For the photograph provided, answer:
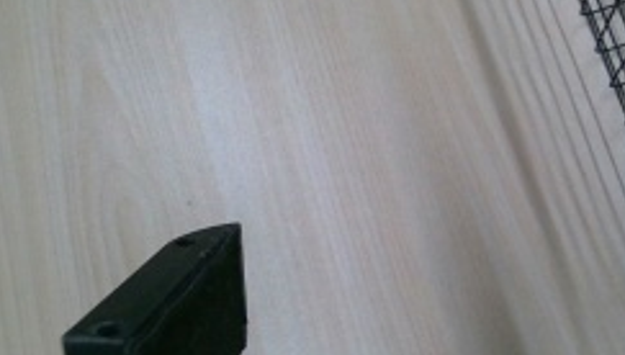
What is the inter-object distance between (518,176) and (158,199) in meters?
0.12

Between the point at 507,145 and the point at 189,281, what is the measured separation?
12.9 cm

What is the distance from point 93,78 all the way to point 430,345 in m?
0.16

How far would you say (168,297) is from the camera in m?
0.07

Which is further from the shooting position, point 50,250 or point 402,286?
point 50,250

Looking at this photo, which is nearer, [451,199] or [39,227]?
[451,199]

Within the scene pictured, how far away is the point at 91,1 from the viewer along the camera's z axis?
0.766 feet

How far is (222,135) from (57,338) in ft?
0.30

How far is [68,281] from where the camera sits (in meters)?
0.21

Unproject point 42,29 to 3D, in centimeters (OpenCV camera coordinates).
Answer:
(-10.2, -5.6, 23.7)

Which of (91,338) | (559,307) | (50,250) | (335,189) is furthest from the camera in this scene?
(50,250)

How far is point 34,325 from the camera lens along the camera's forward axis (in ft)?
0.70

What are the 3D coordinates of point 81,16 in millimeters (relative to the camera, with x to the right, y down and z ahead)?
(-87, -61, 233)

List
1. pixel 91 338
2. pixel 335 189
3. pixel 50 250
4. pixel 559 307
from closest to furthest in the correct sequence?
pixel 91 338 → pixel 559 307 → pixel 335 189 → pixel 50 250

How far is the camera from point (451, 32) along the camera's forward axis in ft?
0.62

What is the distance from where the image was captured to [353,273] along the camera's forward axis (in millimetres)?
184

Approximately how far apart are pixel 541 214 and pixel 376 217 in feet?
0.18

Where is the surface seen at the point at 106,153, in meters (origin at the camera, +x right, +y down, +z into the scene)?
(-0.073, -0.008, 0.218)

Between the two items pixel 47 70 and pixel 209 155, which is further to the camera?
pixel 47 70

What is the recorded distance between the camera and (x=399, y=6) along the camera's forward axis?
0.20 metres

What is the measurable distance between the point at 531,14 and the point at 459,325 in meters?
0.11

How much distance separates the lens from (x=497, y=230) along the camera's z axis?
0.17 metres

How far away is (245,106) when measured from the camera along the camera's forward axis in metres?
0.21
